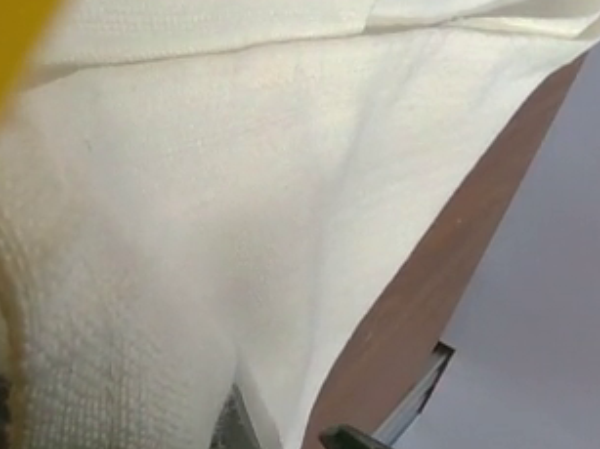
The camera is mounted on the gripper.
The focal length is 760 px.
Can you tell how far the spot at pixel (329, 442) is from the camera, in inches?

7 in.

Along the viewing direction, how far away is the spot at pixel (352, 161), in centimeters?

21 cm.

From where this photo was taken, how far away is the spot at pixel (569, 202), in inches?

23 in.

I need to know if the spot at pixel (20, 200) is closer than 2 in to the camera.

No.

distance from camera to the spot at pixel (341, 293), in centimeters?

25 cm.

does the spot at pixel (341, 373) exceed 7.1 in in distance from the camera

Yes.

